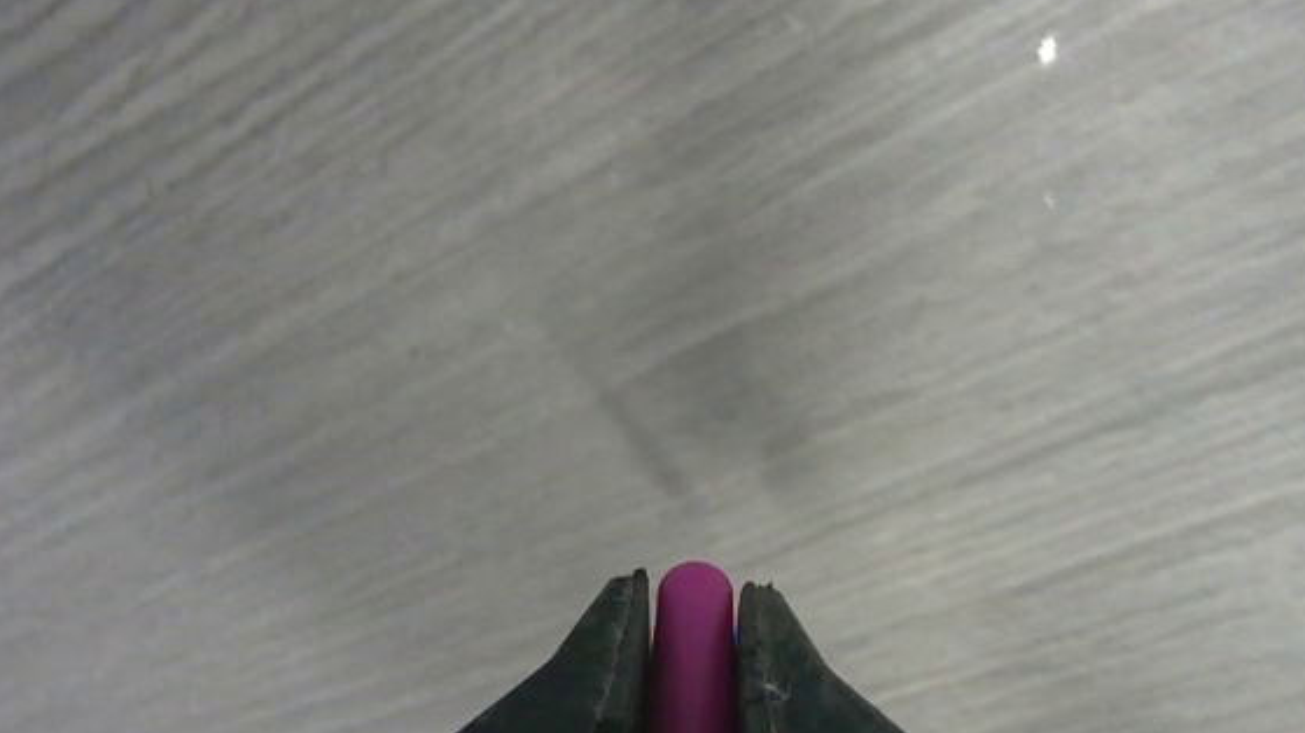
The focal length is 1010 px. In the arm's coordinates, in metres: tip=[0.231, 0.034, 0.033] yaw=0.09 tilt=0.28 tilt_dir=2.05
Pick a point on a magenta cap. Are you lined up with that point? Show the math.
Magenta cap: pixel (694, 664)
Where the gripper would land: (703, 513)
Gap right in the picture ~ 0.004 m
Gap up in the picture ~ 0.014 m (measured parallel to the ground, though from here the point appears below the landing spot)
Picture right, in the arm's axes = (cos(yaw), sin(yaw)) = (cos(0.09), sin(0.09)) = (0.996, 0.090)
Picture up, in the arm's axes = (-sin(yaw), cos(yaw)) = (-0.090, 0.996)
Move = gap right * picture right + gap up * picture up = 0.004 * (0.996, 0.090) + 0.014 * (-0.090, 0.996) = (0.003, 0.014) m
Target = tip + move = (0.231, 0.034) + (0.003, 0.014) = (0.234, 0.048) m
Distance to move = sqrt(0.003**2 + 0.014**2) = 0.014 m
Lined up (within 0.02 m)? 0.014 < 0.02, so yes
